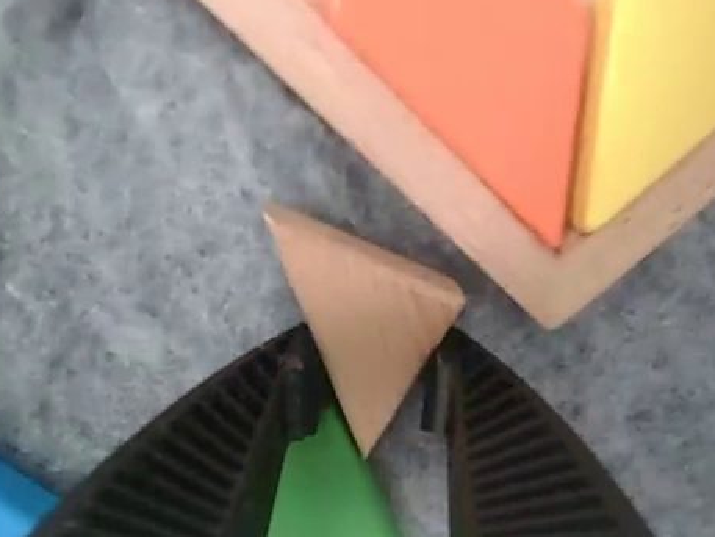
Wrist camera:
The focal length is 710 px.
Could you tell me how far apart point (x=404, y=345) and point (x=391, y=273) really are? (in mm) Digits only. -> 13
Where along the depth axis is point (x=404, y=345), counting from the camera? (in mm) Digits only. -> 113
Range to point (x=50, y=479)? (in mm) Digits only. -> 130
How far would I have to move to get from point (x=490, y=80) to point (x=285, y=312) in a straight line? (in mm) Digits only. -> 50
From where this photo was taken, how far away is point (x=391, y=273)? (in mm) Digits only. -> 107
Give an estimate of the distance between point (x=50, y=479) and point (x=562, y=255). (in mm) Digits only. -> 98
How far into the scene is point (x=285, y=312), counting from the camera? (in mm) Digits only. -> 119
